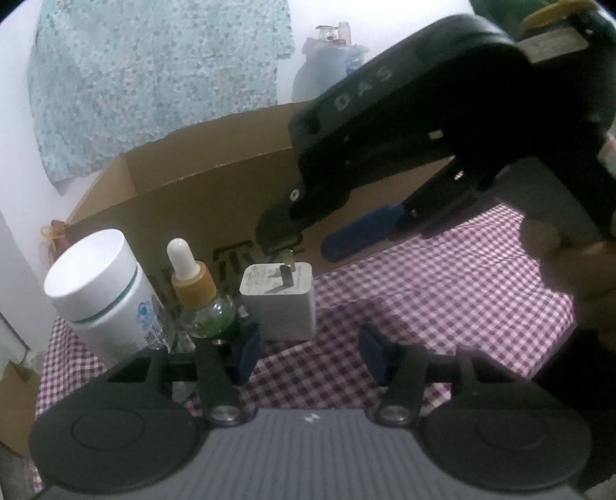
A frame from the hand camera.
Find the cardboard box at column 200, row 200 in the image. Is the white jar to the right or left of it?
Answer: Left
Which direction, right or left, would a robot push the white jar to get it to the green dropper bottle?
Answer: Right
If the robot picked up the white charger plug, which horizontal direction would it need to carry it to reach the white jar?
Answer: Left
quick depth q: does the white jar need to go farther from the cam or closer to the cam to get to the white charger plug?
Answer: Farther
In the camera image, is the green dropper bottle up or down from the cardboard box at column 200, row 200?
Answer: Down
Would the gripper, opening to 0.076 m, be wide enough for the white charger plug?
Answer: Yes
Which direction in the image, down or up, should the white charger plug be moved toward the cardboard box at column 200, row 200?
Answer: Up
